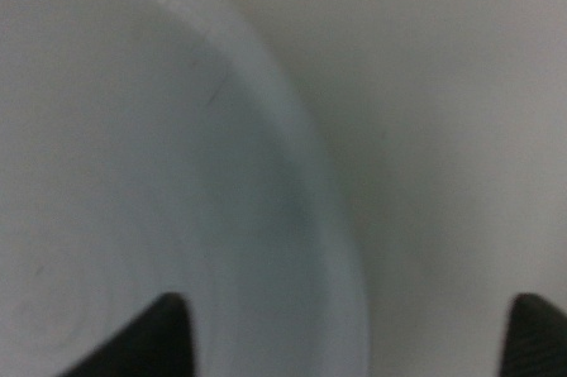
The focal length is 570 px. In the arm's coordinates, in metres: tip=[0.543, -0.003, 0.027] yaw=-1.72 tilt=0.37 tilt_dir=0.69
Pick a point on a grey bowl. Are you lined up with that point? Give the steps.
Grey bowl: pixel (75, 189)
Going straight down, the gripper lands at: (375, 292)
Error right in the picture ≈ -0.088 m
Error up in the picture ≈ 0.024 m
Picture right, in the arm's axes = (cos(yaw), sin(yaw)) = (cos(-1.72), sin(-1.72)) = (-0.149, -0.989)
Picture up, in the arm's axes = (-sin(yaw), cos(yaw)) = (0.989, -0.149)
Move = error right × picture right + error up × picture up = -0.088 × (-0.149, -0.989) + 0.024 × (0.989, -0.149) = (0.037, 0.083) m
New position = tip + move = (0.543, -0.003) + (0.037, 0.083) = (0.580, 0.080) m
Length of the move = √(0.037² + 0.083²) = 0.091 m
Lined up (within 0.02 m)? 0.091 ≥ 0.02, so no
